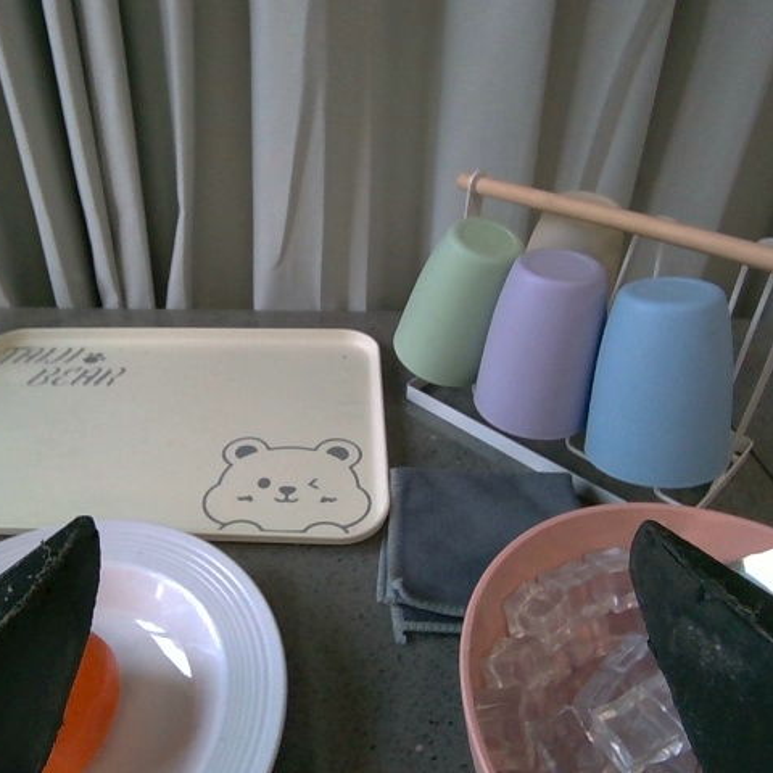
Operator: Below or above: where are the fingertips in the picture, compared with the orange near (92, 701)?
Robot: The fingertips appear above the orange near (92, 701) in the picture.
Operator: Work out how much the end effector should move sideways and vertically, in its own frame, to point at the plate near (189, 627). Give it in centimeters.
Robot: Move 7.4 cm left and 20.9 cm down.
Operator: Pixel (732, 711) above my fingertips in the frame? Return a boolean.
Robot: False.
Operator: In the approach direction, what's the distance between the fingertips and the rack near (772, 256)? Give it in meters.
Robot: Approximately 0.276 m.
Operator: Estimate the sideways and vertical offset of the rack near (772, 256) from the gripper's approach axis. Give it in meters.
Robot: Move the gripper 0.251 m right and 0.043 m down.
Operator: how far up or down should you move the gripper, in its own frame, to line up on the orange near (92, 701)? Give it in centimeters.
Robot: It's 19.2 cm down.
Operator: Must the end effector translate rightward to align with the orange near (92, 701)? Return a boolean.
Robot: false
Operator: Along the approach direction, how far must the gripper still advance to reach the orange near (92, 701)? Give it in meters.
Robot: Approximately 0.102 m.
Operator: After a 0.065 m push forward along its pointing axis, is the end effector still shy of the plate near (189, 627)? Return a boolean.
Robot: true
